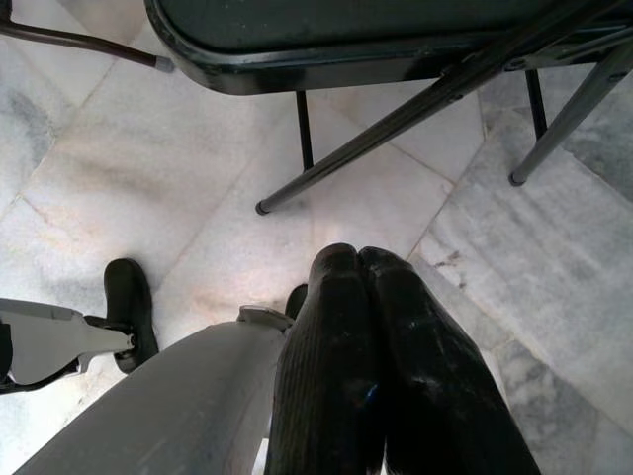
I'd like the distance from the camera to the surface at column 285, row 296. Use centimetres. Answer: 67 cm
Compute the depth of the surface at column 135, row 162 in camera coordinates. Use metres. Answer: 0.70 m
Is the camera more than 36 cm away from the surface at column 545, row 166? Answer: yes
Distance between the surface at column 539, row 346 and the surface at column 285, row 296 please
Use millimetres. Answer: 428 mm
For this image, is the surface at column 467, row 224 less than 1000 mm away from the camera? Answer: yes
